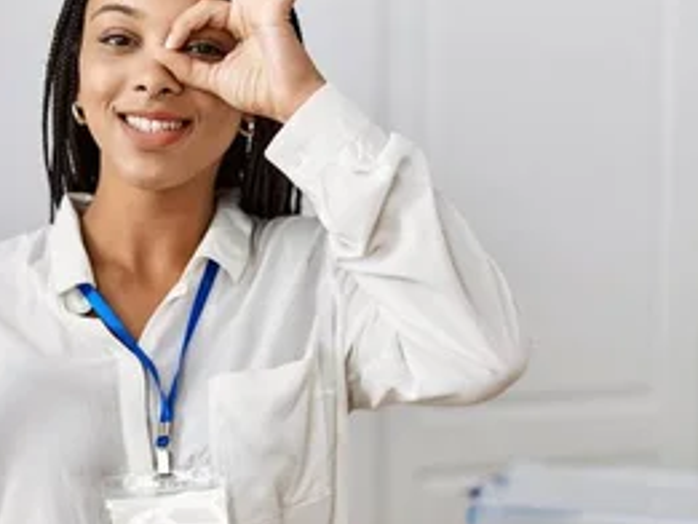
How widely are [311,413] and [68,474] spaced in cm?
20

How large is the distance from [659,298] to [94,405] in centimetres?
209

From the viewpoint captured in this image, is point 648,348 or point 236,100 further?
point 648,348

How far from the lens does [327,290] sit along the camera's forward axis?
47.5 inches

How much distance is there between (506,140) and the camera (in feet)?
9.41

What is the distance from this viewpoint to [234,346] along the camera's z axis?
3.79ft

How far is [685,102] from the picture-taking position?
10.0ft

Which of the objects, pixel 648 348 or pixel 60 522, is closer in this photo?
pixel 60 522

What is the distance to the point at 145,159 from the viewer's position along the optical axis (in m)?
1.15

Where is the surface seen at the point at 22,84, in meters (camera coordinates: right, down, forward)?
(-0.55, -0.30, 2.45)

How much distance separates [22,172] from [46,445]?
141cm

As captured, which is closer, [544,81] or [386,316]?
[386,316]

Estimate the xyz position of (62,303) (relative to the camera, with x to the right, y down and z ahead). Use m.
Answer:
(-0.23, 0.03, 1.16)

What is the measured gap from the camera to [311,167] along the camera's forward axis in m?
1.08

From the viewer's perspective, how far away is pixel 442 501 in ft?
9.35

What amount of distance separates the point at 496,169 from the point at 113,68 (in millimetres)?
1771

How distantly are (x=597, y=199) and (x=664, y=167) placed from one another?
6.9 inches

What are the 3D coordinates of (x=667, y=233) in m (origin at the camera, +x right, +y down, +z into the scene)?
(0.66, -0.06, 3.04)

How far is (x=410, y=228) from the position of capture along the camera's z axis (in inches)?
42.3

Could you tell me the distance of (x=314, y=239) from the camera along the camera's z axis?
1.23 m

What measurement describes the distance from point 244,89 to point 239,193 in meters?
0.19
